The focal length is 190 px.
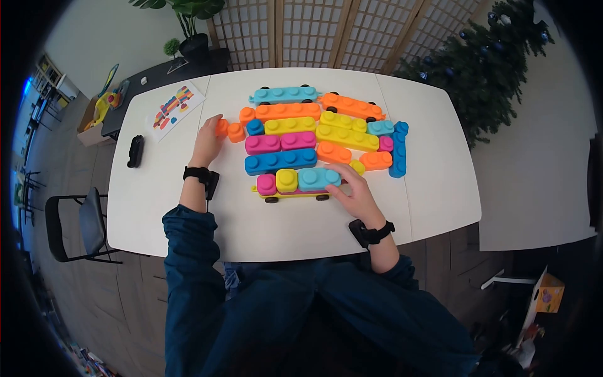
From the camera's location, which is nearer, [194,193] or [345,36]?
[194,193]

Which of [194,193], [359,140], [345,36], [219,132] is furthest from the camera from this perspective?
[345,36]

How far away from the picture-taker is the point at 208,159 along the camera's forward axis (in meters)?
0.383

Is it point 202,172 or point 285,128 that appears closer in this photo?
point 202,172

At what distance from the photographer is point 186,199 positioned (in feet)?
1.087

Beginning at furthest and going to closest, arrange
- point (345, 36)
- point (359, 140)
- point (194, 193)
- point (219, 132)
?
point (345, 36), point (359, 140), point (219, 132), point (194, 193)

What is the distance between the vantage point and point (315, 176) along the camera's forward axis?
38.6 centimetres

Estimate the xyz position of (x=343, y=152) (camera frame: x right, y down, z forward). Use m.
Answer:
(0.091, -0.076, 0.471)

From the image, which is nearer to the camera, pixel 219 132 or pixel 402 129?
pixel 219 132

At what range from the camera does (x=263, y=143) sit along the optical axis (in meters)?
0.456

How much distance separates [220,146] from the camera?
0.427 meters

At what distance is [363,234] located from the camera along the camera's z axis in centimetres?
41.0

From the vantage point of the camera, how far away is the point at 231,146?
488 mm

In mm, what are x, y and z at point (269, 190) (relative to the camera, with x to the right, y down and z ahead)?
(-80, 16, 409)

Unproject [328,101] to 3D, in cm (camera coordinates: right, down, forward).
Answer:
(6.1, -23.1, 51.7)

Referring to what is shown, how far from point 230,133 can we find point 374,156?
0.380 meters

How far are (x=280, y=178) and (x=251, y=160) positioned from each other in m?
0.118

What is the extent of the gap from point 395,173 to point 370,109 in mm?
198

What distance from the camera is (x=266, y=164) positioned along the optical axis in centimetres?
44.9

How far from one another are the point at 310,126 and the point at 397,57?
110.7 cm

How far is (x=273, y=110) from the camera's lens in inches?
18.92

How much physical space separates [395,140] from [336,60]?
0.928m

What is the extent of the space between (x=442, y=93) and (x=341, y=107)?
0.532 meters
